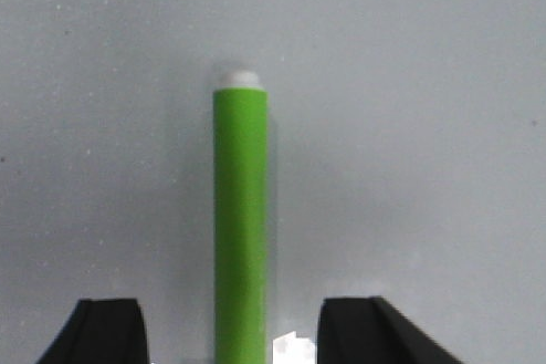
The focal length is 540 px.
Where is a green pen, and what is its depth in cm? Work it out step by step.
Pixel: (240, 99)
Edge pixels: (214, 268), (265, 268)
Apparent span = 265 − 214 = 51 px
Physical span ≈ 1.6 cm
Distance from the camera = focal length × physical span / apparent span = 540 × 1.6 / 51 = 16.9 cm
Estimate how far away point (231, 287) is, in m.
0.17
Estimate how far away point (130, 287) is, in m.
0.17
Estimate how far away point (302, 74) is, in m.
0.17
